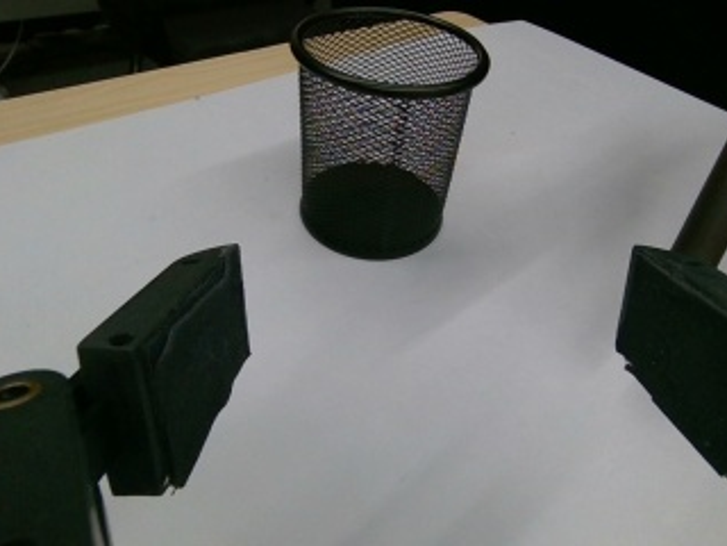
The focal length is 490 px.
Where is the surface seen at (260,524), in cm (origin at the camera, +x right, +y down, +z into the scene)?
(-3.5, 8.7, 17.3)

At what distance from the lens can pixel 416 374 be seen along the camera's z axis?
21.8cm

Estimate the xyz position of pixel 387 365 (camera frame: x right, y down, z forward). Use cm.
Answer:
(1.1, 4.1, 22.1)

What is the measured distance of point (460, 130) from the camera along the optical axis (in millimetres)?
235

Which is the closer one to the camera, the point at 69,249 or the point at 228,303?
the point at 228,303

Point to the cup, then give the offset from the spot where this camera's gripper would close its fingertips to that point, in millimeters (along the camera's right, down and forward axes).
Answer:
(391, 137), offset (-6, -61, 103)

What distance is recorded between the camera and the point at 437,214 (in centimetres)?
26.9

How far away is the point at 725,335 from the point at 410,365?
0.16 meters

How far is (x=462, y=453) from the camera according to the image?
194mm

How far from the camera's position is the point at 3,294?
234 millimetres

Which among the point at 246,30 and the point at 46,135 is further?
the point at 246,30

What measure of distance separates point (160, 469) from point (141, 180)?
0.26 m

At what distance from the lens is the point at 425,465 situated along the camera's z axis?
19.0cm

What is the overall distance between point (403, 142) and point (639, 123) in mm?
290

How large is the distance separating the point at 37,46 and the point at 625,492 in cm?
218.0

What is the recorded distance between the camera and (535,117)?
0.39 meters

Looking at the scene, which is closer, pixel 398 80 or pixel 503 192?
pixel 398 80

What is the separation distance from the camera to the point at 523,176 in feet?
1.09
